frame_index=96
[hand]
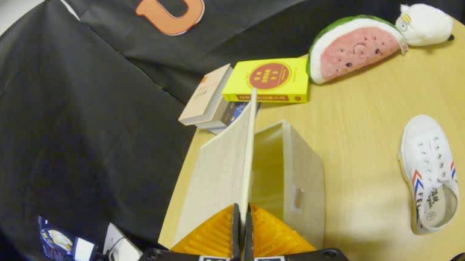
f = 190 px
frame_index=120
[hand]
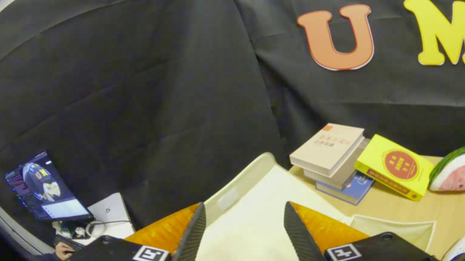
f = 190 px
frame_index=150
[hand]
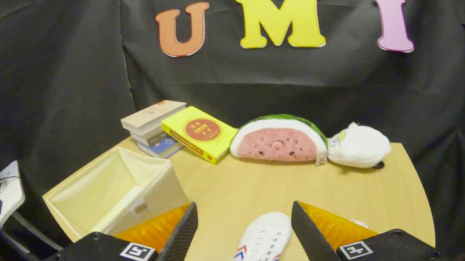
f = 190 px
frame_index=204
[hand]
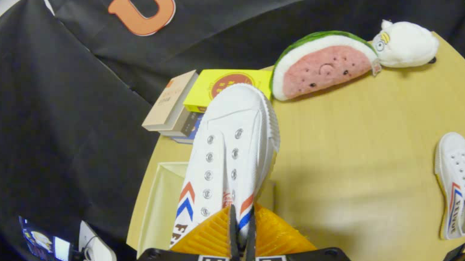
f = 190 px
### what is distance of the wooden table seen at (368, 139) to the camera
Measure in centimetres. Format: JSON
{"result_cm": 33}

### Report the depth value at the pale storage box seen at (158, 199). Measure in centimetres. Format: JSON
{"result_cm": 35}

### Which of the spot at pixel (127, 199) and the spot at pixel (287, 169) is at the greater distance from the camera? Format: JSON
{"result": "spot at pixel (127, 199)"}

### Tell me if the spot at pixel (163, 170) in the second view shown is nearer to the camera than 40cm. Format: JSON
{"result": false}

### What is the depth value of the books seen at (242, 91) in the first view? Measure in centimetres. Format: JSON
{"result_cm": 58}

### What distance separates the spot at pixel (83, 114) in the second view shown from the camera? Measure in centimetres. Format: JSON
{"result_cm": 62}

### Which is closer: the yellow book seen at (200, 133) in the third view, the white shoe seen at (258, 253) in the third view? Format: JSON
{"result": "white shoe"}

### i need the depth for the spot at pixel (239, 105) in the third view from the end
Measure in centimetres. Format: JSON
{"result_cm": 94}

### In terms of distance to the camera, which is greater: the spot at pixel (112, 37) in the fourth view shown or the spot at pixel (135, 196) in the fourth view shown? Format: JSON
{"result": "spot at pixel (135, 196) in the fourth view shown"}

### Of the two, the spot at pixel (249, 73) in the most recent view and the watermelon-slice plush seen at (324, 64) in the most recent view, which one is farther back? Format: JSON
{"result": "spot at pixel (249, 73) in the most recent view"}

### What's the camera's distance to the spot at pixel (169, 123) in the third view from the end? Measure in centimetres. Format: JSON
{"result_cm": 81}

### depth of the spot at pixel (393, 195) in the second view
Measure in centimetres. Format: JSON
{"result_cm": 41}

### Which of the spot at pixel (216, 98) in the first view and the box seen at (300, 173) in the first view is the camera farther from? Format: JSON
{"result": "spot at pixel (216, 98) in the first view"}

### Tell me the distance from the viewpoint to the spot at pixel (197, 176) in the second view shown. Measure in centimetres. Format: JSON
{"result_cm": 92}

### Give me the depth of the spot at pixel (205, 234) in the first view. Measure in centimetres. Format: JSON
{"result_cm": 10}

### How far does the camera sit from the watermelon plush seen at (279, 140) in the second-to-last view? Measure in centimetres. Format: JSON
{"result_cm": 55}

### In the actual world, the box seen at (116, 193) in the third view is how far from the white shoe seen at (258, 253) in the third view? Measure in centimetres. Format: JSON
{"result_cm": 40}

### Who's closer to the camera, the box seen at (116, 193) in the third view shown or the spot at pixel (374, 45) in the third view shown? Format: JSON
{"result": "box seen at (116, 193) in the third view shown"}

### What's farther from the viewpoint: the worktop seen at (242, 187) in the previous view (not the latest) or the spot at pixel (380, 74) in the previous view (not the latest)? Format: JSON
{"result": "spot at pixel (380, 74) in the previous view (not the latest)"}

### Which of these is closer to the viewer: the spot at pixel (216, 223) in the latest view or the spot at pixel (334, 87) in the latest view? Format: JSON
{"result": "spot at pixel (216, 223) in the latest view"}

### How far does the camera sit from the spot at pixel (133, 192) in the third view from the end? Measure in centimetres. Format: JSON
{"result_cm": 80}

